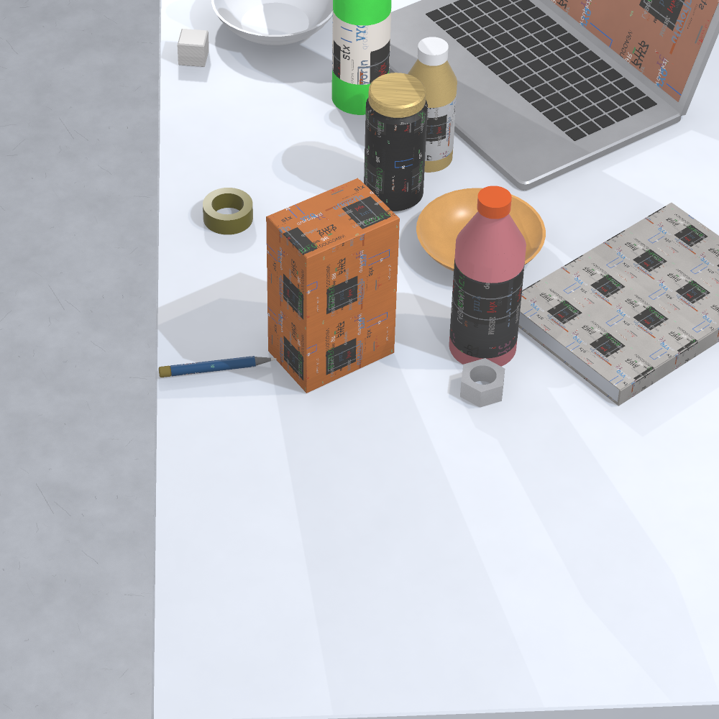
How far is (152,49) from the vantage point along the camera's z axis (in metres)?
3.572

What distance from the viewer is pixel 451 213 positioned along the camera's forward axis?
85.91 inches

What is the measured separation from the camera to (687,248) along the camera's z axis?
213.9 centimetres

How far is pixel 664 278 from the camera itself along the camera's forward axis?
2108mm

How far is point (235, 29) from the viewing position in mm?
2356

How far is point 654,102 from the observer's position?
2.313 meters

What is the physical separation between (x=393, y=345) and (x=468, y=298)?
10.0 cm

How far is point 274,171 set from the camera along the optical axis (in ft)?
7.357

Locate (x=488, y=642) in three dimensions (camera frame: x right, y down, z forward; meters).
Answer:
(0.107, 0.234, 1.819)

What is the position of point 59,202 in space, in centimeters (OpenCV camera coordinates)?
(-45.1, -23.6, 329.9)

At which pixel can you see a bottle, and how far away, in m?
(487, 282), 1.967 m

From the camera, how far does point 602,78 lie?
7.680ft

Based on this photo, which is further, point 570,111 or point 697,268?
point 570,111

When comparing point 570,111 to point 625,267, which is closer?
point 625,267

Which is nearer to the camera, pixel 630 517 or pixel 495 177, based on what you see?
pixel 630 517

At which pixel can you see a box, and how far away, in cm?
[331,284], 194.2 cm

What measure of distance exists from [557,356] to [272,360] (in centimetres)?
26.7

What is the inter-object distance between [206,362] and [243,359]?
0.112 ft

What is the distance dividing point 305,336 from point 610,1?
61.9cm
